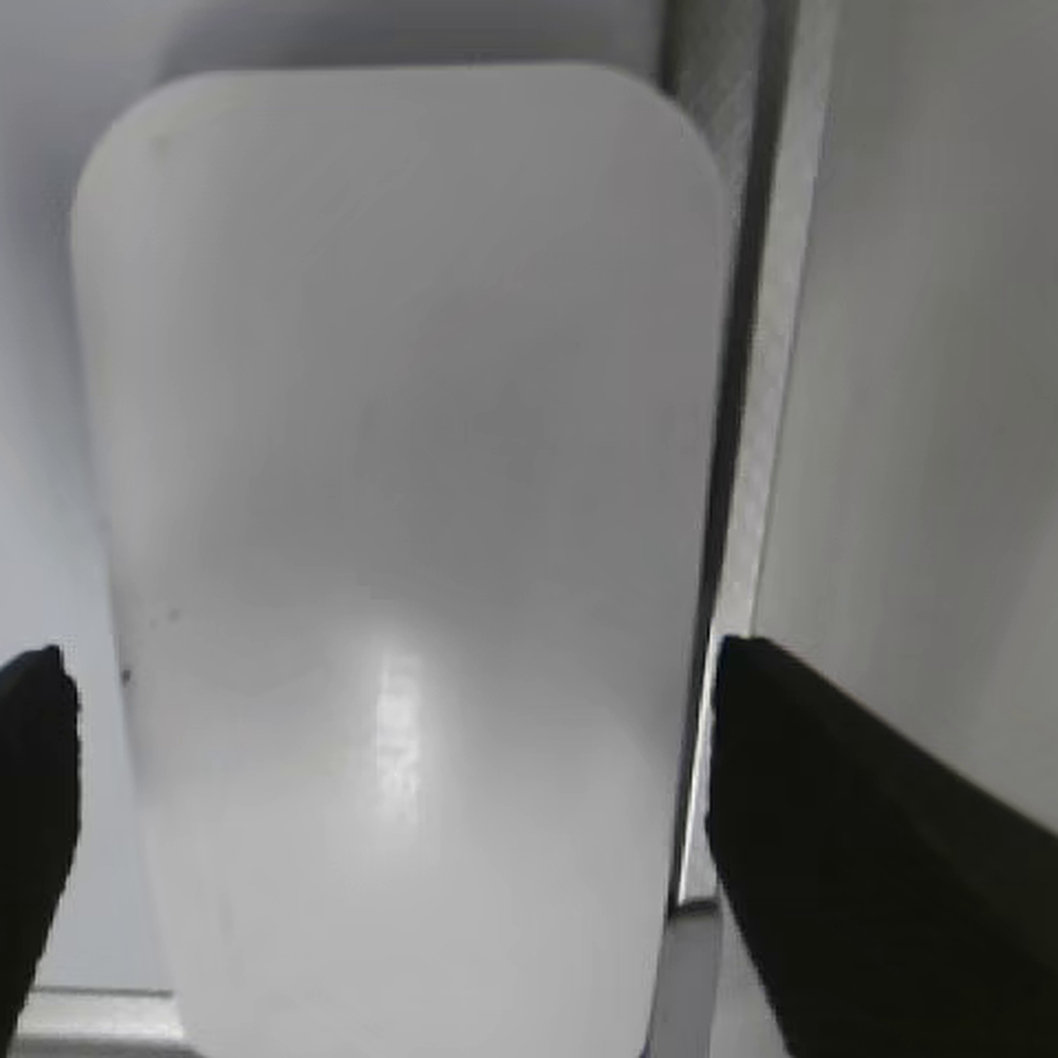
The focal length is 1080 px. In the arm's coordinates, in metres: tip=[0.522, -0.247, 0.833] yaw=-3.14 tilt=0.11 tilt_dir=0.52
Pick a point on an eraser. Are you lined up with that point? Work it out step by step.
Eraser: at (395, 574)
Spot straight below the gripper: (389, 715)
Offset right in the picture ≈ 0.001 m
Offset up in the picture ≈ 0.020 m
Picture right, in the arm's axes = (cos(yaw), sin(yaw)) = (cos(-3.14), sin(-3.14)) = (-1.000, -0.002)
Picture up, in the arm's axes = (-sin(yaw), cos(yaw)) = (0.002, -1.000)
Move = offset right * picture right + offset up * picture up = 0.001 * (-1.000, -0.002) + 0.020 * (0.002, -1.000) = (-0.001, -0.020) m
Target = tip + move = (0.522, -0.247) + (-0.001, -0.020) = (0.521, -0.267) m
Distance to move = sqrt((-0.001)^2 + (-0.020)^2) = 0.02002 m
Lined up (within 0.02 m)? 0.02002 >= 0.02, so no
